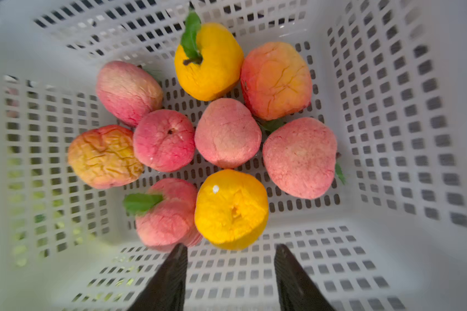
I'd like to know the width of the yellow fruit at 231,202. Report lengths in centimeters. Roughly is fine. Reply in plain English. I'd put it at 6 centimeters.
How wide should I open the fingers to get around the rounded orange-pink peach at 228,135? Report lengths in centimeters. Roughly is fine. Reply in plain English. About 6 centimeters across.
distance the yellow fruit at 231,202 and the rounded orange-pink peach at 228,135
Report lengths in centimeters. Roughly is fine. Reply in plain English. 5 centimeters or so.
